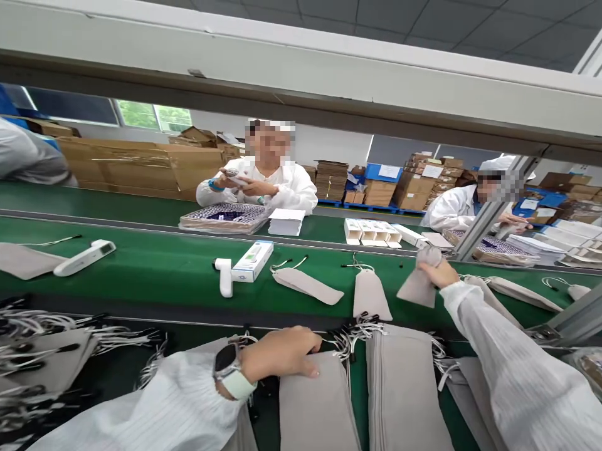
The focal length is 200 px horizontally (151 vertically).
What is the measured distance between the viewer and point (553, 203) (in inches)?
112.43

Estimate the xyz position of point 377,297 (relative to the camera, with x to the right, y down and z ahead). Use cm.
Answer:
(17.1, 21.5, 41.2)

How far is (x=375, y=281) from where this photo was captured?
45.5 centimetres

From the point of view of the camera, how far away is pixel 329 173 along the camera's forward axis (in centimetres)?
326.0

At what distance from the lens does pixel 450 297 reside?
0.300 metres

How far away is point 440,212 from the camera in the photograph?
2.908 ft

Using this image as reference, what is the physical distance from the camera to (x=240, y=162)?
95.7 centimetres

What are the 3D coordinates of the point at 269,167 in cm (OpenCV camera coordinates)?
(-13.8, -35.9, 96.4)

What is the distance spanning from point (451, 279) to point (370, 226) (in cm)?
44.7

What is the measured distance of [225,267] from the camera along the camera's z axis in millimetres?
510

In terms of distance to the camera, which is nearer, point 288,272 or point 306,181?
point 288,272

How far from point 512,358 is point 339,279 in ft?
1.148

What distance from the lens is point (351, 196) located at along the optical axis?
3.323m

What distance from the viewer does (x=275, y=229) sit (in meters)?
0.737

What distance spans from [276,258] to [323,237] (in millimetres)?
384

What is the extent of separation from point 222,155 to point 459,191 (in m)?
1.448

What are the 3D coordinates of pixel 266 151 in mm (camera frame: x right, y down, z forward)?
(-144, -434, 911)

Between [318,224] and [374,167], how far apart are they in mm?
2600

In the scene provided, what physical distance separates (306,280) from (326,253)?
0.185 meters
